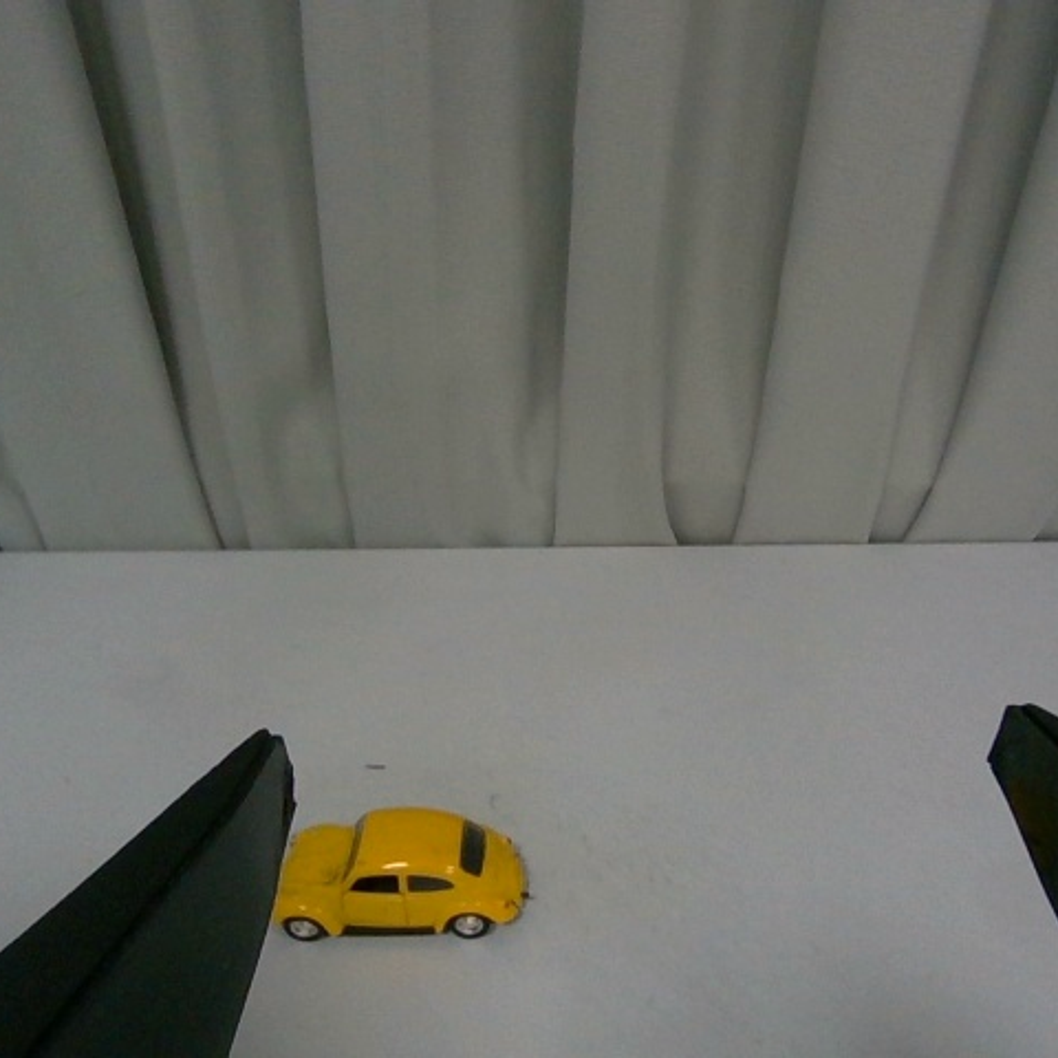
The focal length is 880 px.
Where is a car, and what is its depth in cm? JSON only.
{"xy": [404, 876], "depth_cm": 31.4}
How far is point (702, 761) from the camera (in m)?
0.455
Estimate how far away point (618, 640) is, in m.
0.544
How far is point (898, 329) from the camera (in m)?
0.481
